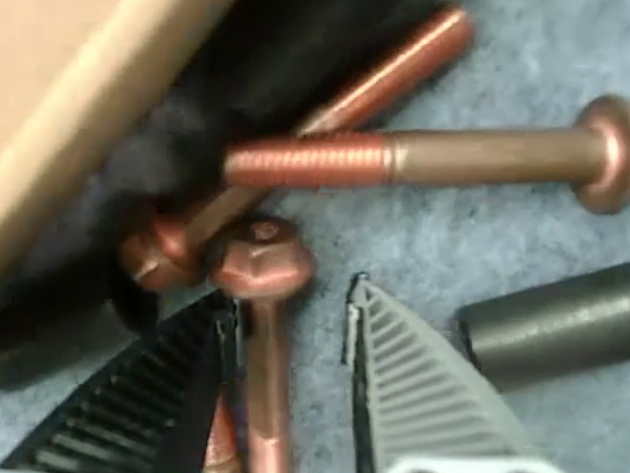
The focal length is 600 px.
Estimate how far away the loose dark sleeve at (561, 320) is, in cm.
11.1
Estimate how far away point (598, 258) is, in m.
0.12
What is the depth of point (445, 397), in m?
0.09
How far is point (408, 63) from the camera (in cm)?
10.6
